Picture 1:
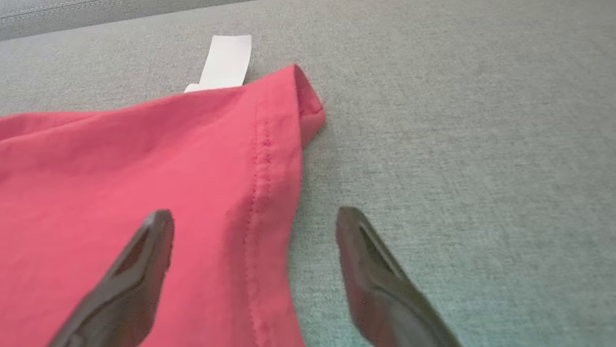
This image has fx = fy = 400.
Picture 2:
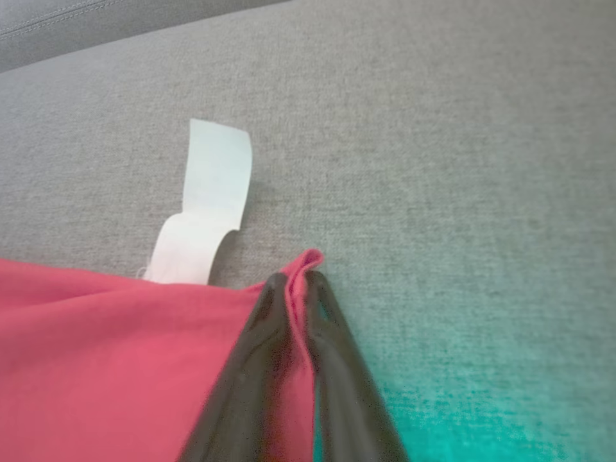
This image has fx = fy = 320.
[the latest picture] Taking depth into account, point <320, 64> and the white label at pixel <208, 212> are 9.0 cm apart.
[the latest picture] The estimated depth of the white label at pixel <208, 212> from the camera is 11.3 cm.
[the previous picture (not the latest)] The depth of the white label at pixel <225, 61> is 22.7 cm.
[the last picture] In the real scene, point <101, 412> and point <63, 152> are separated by 13.2 cm, point to point.
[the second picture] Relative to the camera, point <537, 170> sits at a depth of 10.8 cm.
